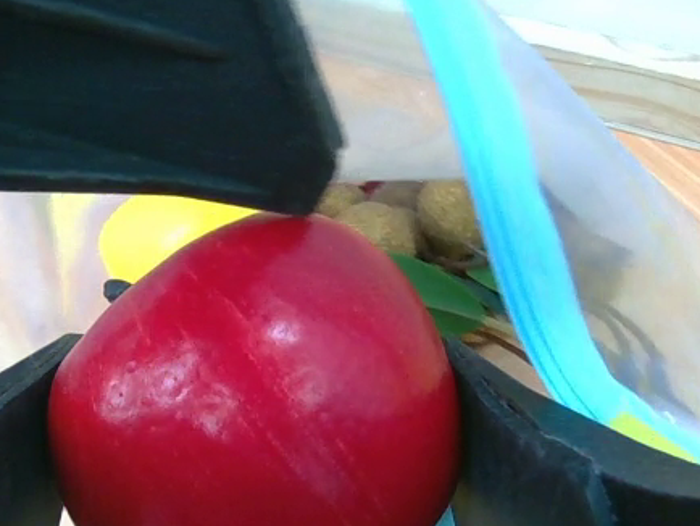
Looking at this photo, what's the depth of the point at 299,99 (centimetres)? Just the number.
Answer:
9.6
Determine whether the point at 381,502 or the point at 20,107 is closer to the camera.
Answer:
point at 20,107
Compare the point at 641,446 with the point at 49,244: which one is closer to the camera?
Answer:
point at 641,446
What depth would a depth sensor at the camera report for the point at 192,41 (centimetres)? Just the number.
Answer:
8.2
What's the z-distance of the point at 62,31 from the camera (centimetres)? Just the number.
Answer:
7.3
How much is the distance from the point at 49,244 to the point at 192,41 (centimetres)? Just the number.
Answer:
34.4
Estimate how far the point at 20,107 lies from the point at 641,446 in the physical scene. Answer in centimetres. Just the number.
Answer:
9.5
